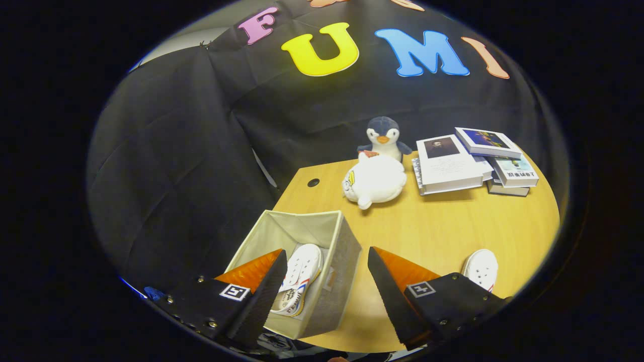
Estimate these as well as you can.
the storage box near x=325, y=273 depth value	7.3 in
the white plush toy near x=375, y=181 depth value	16.6 in
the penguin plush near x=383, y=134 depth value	17.8 in
